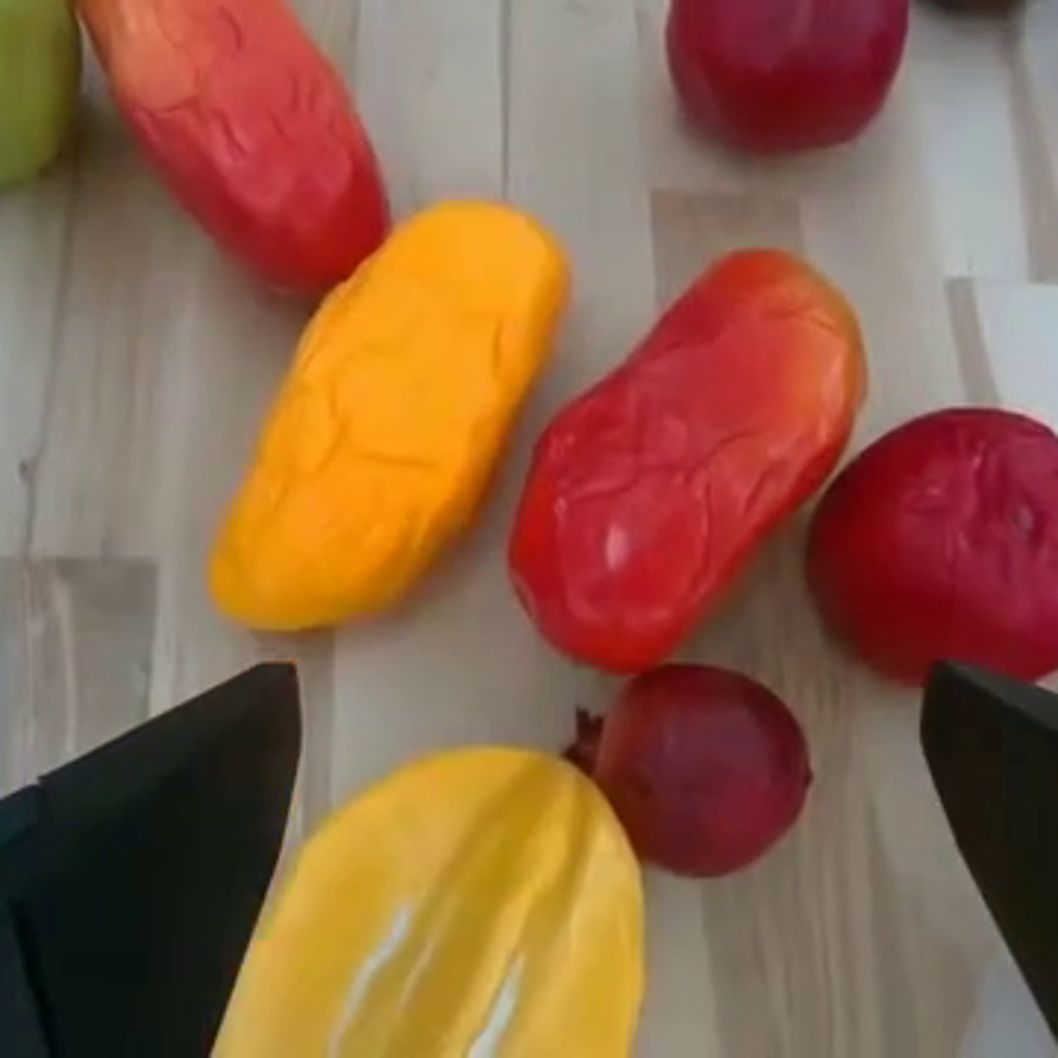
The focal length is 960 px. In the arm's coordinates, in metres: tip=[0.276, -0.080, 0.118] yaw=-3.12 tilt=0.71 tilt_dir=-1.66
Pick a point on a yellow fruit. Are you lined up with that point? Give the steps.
Yellow fruit: pixel (424, 348)
Going straight down, the gripper lands at: (550, 791)
Gap right in the picture: about -0.029 m
Gap up in the picture: about 0.097 m
Picture right, in the arm's axes = (cos(yaw), sin(yaw)) = (cos(-3.12), sin(-3.12)) = (-1.000, -0.022)
Picture up, in the arm's axes = (-sin(yaw), cos(yaw)) = (0.022, -1.000)
Move = gap right * picture right + gap up * picture up = -0.029 * (-1.000, -0.022) + 0.097 * (0.022, -1.000) = (0.031, -0.096) m
New position = tip + move = (0.276, -0.080) + (0.031, -0.096) = (0.307, -0.176) m
Length of the move = sqrt(0.031^2 + (-0.096)^2) = 0.101 m
Lined up (within 0.02 m)? 0.101 >= 0.02, so no
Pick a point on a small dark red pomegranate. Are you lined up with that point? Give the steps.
Small dark red pomegranate: pixel (692, 753)
Going straight down, the gripper lands at: (550, 791)
Gap right in the picture: about 0.031 m
Gap up in the picture: about 0.008 m
Picture right, in the arm's axes = (cos(yaw), sin(yaw)) = (cos(-3.12), sin(-3.12)) = (-1.000, -0.022)
Picture up, in the arm's axes = (-sin(yaw), cos(yaw)) = (0.022, -1.000)
Move = gap right * picture right + gap up * picture up = 0.031 * (-1.000, -0.022) + 0.008 * (0.022, -1.000) = (-0.031, -0.009) m
New position = tip + move = (0.276, -0.080) + (-0.031, -0.009) = (0.245, -0.089) m
Length of the move = sqrt((-0.031)^2 + (-0.009)^2) = 0.032 m
Lined up (within 0.02 m)? 0.032 >= 0.02, so no
